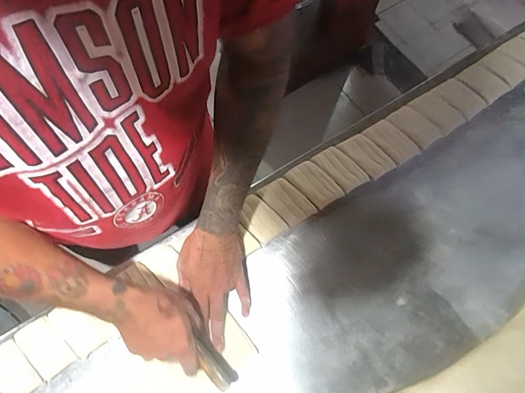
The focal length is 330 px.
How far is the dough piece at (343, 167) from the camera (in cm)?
59.8
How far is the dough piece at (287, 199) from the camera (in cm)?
57.8
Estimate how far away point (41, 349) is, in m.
0.506
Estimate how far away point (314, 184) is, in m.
0.583
